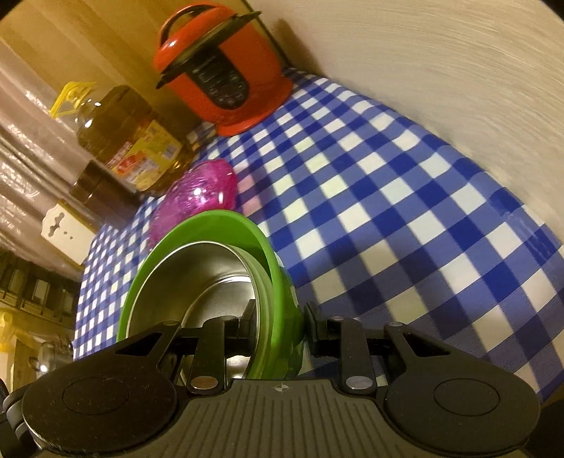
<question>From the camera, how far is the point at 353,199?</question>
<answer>28.4 centimeters.</answer>
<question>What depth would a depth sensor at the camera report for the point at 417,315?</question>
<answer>18.9 centimeters.</answer>
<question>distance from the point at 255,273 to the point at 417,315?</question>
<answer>14.7 centimeters.</answer>
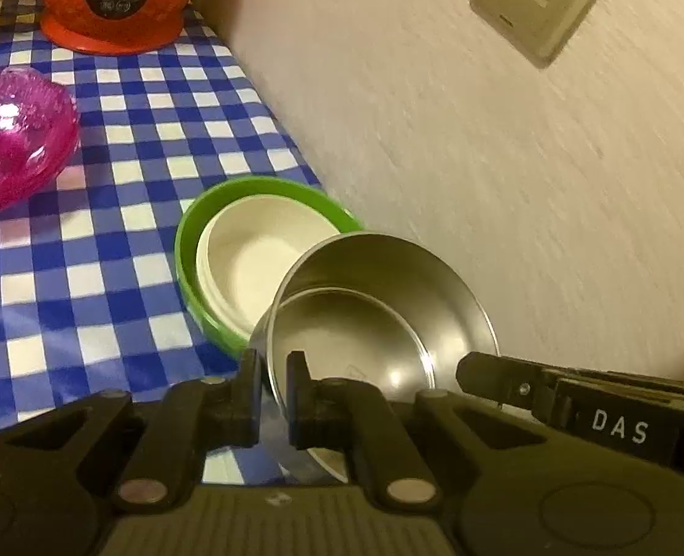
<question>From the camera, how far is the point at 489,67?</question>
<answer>30.4 centimeters.</answer>
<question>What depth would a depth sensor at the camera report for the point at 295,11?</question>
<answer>45.5 centimeters.</answer>
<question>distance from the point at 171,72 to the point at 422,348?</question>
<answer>46.5 centimeters.</answer>
